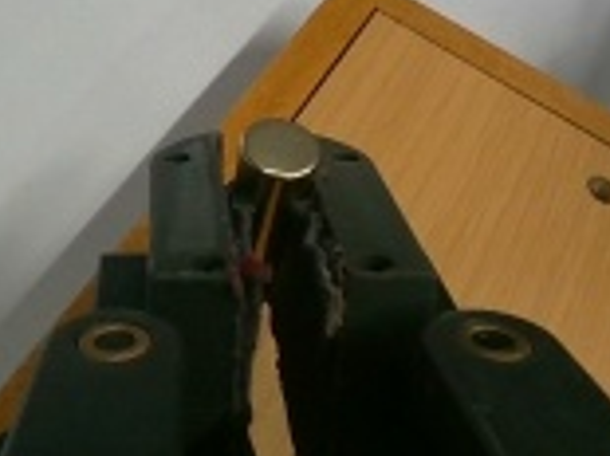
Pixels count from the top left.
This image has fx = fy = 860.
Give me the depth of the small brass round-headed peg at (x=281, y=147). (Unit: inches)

~3.5 in.

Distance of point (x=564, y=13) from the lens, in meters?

~0.225 m.

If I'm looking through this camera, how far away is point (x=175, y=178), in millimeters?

~87 mm.

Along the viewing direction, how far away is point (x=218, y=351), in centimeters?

~7.5 cm.

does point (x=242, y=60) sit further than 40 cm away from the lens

No.

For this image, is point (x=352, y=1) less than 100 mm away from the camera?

No.

